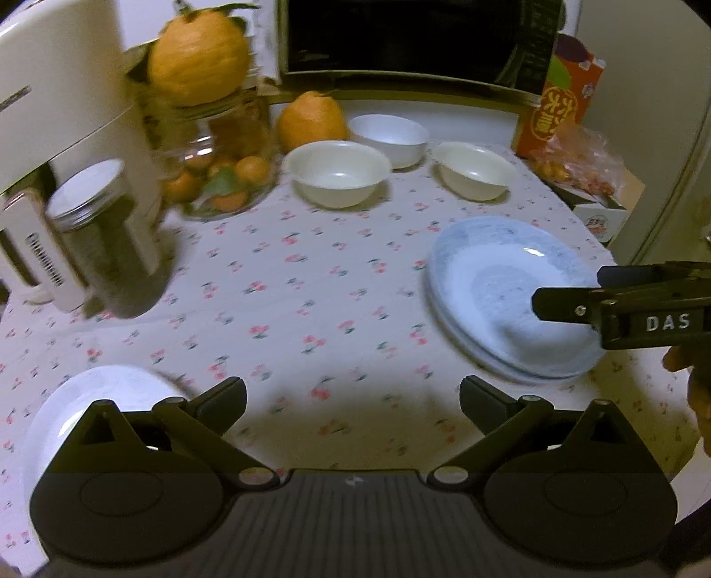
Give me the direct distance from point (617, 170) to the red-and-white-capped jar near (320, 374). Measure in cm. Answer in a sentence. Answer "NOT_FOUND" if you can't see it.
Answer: NOT_FOUND
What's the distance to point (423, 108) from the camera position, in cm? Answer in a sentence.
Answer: Point (423, 108) has a depth from the camera of 47.6 cm.
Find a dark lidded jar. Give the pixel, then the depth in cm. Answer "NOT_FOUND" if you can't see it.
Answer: (107, 240), 18.7 cm
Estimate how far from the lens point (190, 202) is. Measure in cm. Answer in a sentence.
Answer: From where the picture was taken, point (190, 202) is about 32.1 cm away.
